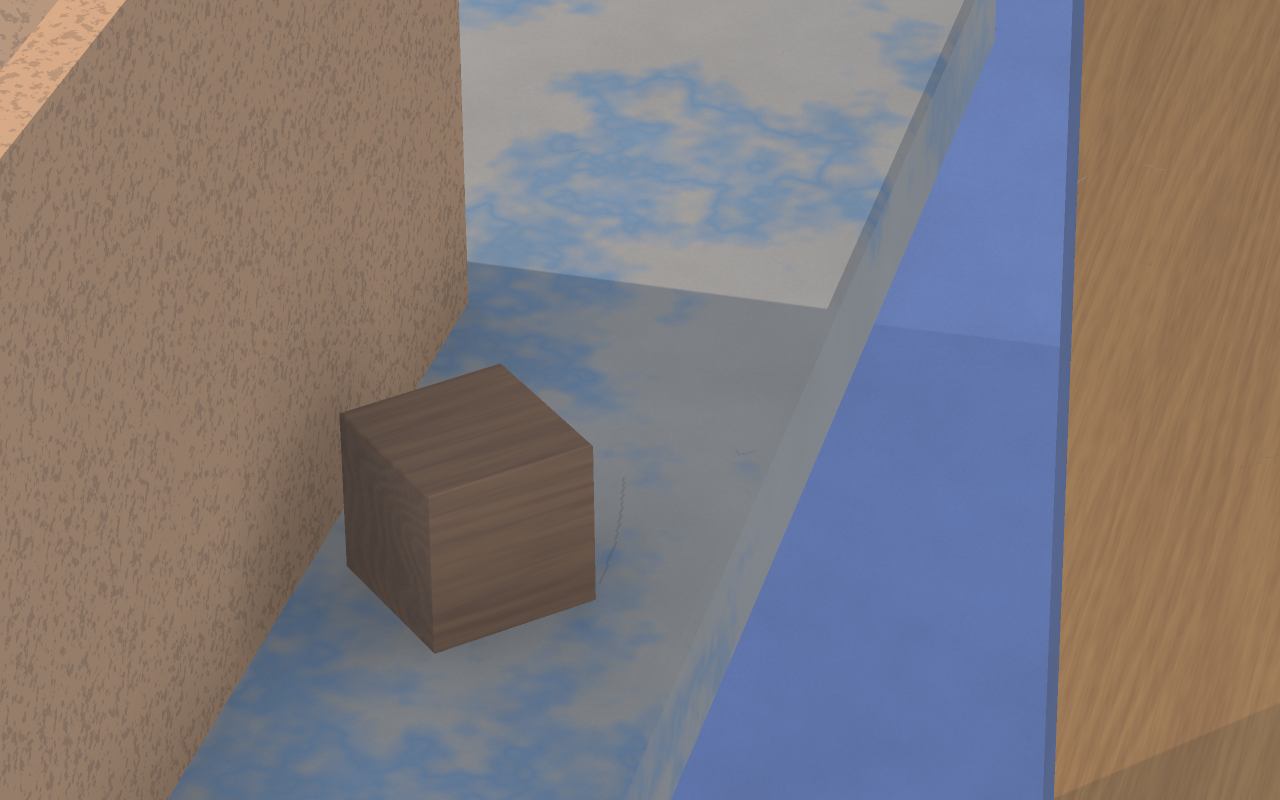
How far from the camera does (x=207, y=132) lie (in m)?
0.971

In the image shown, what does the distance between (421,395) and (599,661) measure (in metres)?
0.067

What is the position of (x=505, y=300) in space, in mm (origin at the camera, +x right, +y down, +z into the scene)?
(-30, -22, 1163)

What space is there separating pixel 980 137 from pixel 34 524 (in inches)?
21.66

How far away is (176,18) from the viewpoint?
94.6cm

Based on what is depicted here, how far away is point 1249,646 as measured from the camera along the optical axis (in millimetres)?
2322

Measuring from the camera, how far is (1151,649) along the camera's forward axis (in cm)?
232.1

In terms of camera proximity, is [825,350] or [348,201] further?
[825,350]

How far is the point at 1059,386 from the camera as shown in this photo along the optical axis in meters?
1.450

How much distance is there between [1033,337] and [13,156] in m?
0.607

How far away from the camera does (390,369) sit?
1.109 m

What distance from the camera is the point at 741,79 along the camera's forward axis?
125.2 centimetres

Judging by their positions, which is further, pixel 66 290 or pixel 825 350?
pixel 825 350

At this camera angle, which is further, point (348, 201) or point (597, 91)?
point (597, 91)

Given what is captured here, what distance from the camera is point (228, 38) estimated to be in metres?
0.976

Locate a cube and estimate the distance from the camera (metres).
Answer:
(468, 507), 1.029 metres

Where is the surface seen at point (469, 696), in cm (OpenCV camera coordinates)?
(-3.4, 5.9, 103.0)

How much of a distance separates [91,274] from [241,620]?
0.131 metres
